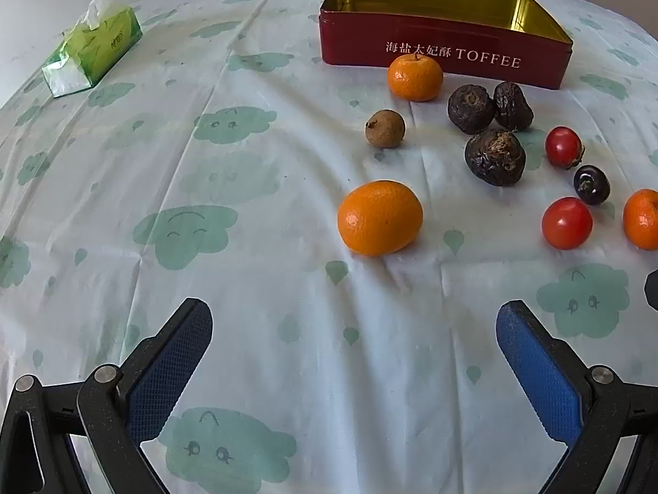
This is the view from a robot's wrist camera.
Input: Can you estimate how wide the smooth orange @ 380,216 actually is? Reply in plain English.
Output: Around 41 mm, I'd say.
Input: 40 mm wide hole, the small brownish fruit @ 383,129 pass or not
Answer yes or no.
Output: yes
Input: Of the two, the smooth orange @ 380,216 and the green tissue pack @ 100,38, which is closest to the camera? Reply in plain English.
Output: I'd say the smooth orange.
